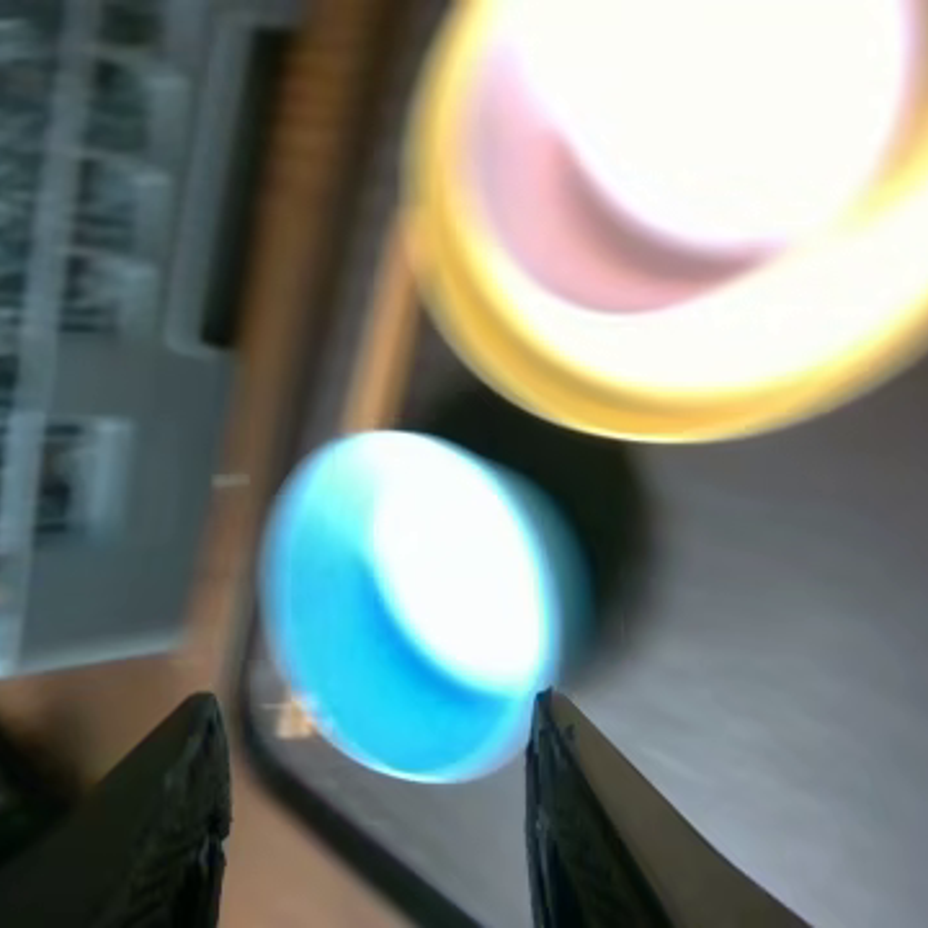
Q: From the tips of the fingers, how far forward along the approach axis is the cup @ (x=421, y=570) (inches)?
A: 8.4 in
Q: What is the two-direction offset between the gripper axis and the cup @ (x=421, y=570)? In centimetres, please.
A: Right by 2.1 cm, then down by 10.8 cm
